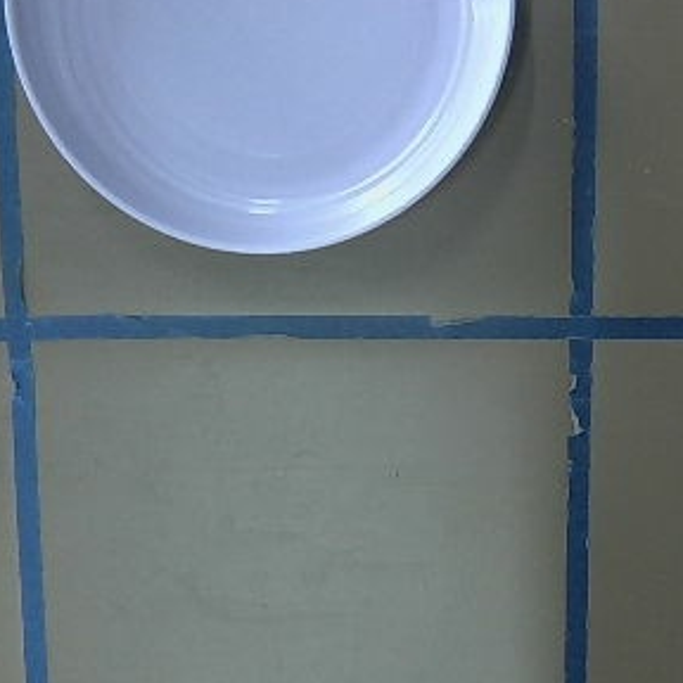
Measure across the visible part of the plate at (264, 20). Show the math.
Physical span ≈ 19.6 cm
Edges: (10, 42), (508, 42)
Apparent span = 508 − 10 = 498 px
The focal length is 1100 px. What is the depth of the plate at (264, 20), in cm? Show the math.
Depth = focal length × physical span ÷ apparent span = 1100 × 19.6 ÷ 498 = 43.3 cm
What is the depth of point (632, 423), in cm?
47.6
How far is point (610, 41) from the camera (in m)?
0.454
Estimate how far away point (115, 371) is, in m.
0.476
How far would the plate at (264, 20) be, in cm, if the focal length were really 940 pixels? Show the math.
Depth = focal length × physical span ÷ apparent span = 940 × 19.6 ÷ 498 = 37.0 cm
